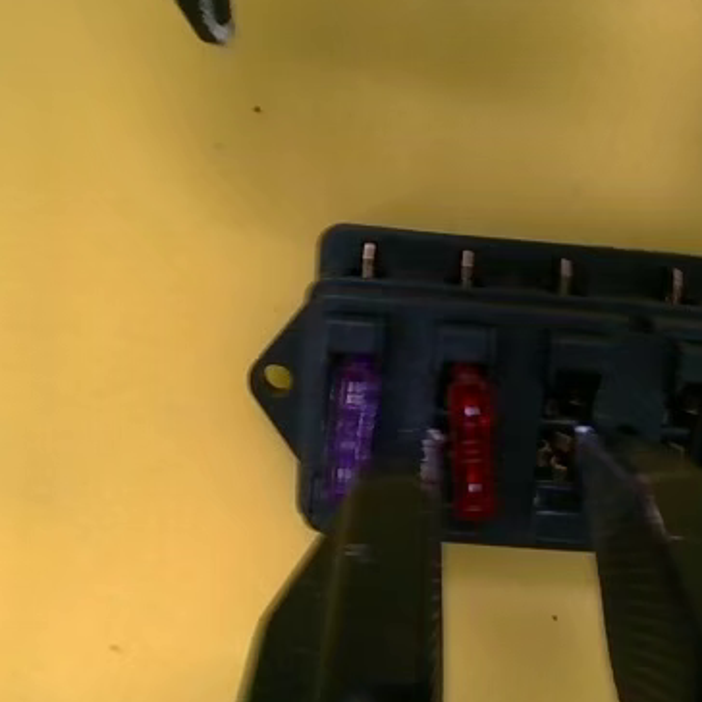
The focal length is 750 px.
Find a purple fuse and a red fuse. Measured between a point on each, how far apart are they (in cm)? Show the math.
Purple fuse: pixel (348, 432), depth ≈ 10.0 cm
Red fuse: pixel (471, 436), depth ≈ 10.0 cm
Offset in the image plane ≈ 1.7 cm
Depth offset = 10.0 - 10.0 = 0.0 cm
Straight-line distance = sqrt(offset in the image plane^2 + depth offset^2) = sqrt(1.7^2 + 0.0^2) = 1.7 cm
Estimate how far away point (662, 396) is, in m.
0.10
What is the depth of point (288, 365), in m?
0.11
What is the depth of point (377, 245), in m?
0.11
